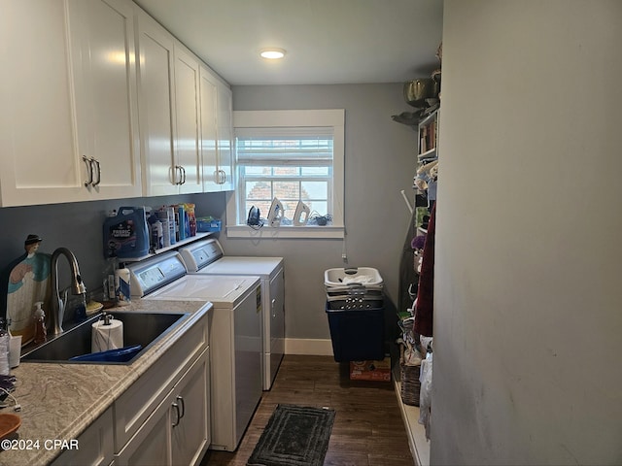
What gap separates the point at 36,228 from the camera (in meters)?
1.80

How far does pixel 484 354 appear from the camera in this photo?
115 cm

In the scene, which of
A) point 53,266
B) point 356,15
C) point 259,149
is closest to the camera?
point 53,266

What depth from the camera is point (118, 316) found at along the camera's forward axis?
2.05 metres

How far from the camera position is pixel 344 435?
2.62 metres

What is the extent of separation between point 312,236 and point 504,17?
8.99 ft

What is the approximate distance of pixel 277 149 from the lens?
12.1ft

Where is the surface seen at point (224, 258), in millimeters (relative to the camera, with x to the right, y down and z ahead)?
(-728, 218, 3631)

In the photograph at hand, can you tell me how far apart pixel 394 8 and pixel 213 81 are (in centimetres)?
152

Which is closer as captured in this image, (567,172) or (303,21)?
(567,172)

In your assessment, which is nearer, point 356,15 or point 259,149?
point 356,15

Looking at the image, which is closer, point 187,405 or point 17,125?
point 17,125

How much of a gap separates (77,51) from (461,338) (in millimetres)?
1626

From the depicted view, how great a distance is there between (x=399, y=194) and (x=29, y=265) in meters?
2.70

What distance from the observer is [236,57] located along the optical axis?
9.12 feet

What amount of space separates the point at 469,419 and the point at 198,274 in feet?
7.15

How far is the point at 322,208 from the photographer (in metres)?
3.78

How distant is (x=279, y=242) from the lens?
371 cm

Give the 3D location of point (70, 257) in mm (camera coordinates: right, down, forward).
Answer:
(-934, 96, 1665)

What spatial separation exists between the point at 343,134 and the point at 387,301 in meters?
1.46

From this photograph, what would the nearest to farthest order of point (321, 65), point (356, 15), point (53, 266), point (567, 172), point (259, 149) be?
point (567, 172) < point (53, 266) < point (356, 15) < point (321, 65) < point (259, 149)

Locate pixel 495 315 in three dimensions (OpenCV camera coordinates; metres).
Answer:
(0.47, 0.21, 1.09)

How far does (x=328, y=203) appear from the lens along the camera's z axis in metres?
3.76
